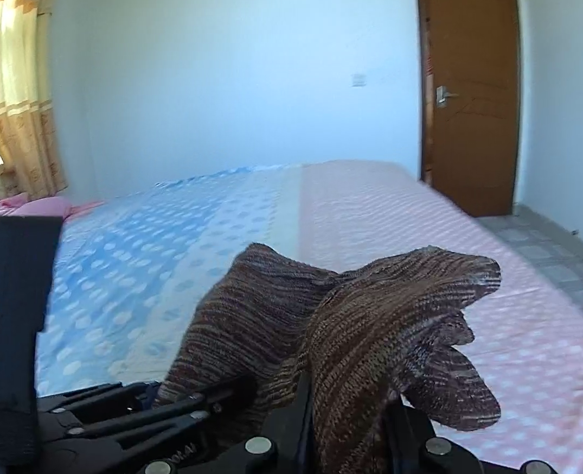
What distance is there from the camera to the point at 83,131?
2091mm

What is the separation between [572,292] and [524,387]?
1.547 meters

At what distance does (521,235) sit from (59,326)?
2.451m

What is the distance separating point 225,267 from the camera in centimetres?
55.1

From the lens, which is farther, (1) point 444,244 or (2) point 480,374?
(1) point 444,244

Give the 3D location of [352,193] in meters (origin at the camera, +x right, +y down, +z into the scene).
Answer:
(0.163, -0.119, 0.890)

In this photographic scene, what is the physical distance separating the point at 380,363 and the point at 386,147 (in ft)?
7.645

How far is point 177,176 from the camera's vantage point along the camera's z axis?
2.303m

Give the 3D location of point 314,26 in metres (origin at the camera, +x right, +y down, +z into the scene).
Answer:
(0.094, -1.446, 1.952)

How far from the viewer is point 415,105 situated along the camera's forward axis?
83.28 inches

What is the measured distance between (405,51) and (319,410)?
2.455 metres

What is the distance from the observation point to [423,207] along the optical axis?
2.434 ft

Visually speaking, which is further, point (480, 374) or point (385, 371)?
point (480, 374)

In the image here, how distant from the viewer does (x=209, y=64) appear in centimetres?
204.7

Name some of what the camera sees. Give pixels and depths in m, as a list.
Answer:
- bed (531,356): 0.266 m

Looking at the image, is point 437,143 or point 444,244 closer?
point 444,244

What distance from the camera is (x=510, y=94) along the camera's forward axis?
6.495 ft

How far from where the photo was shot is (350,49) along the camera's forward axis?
2.002 meters
